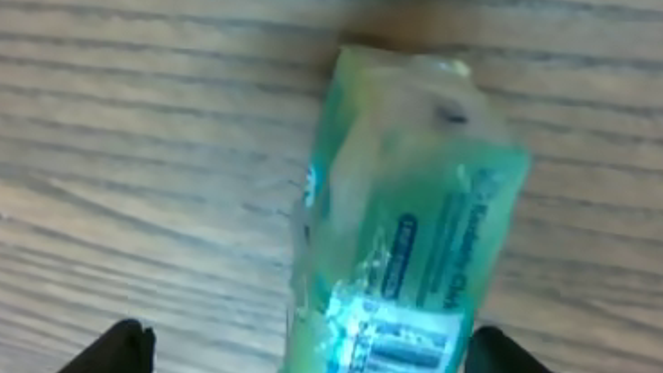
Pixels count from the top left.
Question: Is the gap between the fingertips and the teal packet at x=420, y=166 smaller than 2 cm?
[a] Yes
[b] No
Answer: [b]

